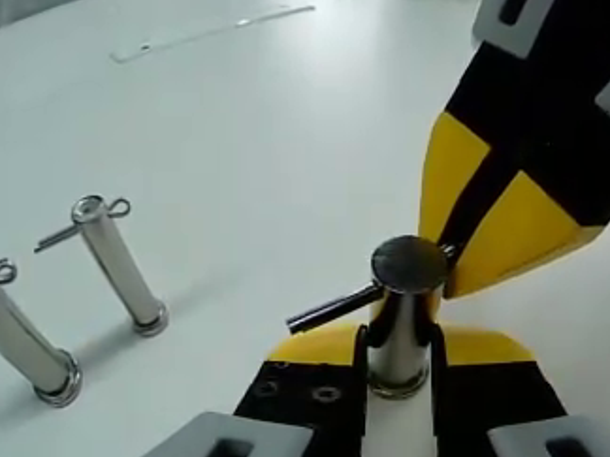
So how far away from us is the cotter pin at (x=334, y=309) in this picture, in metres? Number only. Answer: 0.096
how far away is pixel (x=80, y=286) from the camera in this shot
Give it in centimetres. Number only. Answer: 17.4
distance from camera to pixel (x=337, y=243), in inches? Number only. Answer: 7.5
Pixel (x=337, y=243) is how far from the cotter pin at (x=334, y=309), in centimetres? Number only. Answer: 9.6
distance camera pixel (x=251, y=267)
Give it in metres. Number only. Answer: 0.183
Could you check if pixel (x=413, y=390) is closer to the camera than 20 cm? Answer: yep
